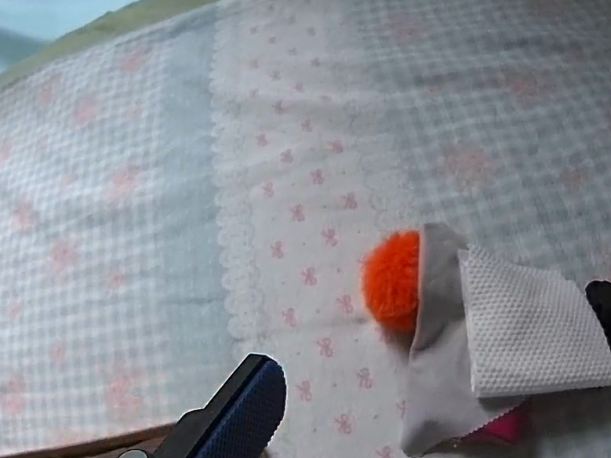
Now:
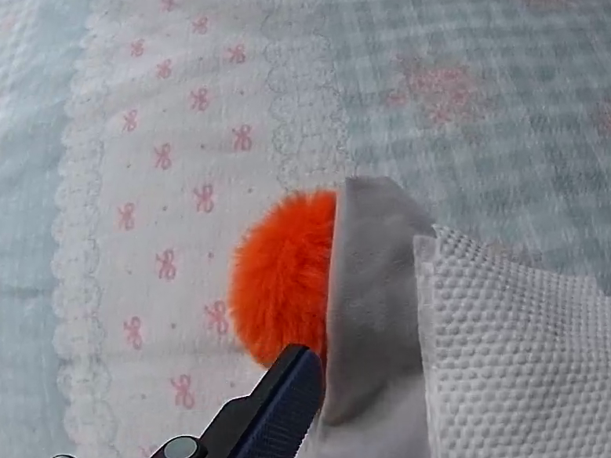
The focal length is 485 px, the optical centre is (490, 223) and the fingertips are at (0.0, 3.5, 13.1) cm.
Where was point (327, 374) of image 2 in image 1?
[417, 319]
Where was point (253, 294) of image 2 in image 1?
[378, 282]
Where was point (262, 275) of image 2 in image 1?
[383, 273]
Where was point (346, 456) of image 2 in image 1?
[426, 366]
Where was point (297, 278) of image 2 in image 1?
[402, 272]
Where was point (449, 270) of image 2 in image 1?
[476, 265]
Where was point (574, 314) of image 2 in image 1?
[542, 288]
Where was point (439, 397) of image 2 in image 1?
[472, 324]
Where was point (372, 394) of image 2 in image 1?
[440, 330]
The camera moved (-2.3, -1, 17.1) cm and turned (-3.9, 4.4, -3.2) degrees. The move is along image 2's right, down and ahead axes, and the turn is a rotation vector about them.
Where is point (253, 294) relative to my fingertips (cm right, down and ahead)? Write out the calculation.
Same point in image 1: (378, 282)
Lens distortion: too large to triangulate
Estimated depth ≈ 15.0 cm
Right of the camera ≈ -8.1 cm
Down from the camera ≈ 2.4 cm
From the fingertips = (right, down, depth) - fingertips = (-8.1, 2.4, 15.0) - (0.0, 3.5, 13.1) = (-8.1, -1.1, 1.9) cm
Would closing now pinch that exact spot? no
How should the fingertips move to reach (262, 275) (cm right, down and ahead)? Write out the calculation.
Same point in image 1: (383, 273)
Lens distortion: too large to triangulate
Estimated depth ≈ 15.0 cm
Right of the camera ≈ -7.7 cm
Down from the camera ≈ 1.7 cm
From the fingertips = (right, down, depth) - fingertips = (-7.7, 1.7, 15.0) - (0.0, 3.5, 13.1) = (-7.7, -1.8, 1.9) cm
Would closing now pinch that exact spot? no
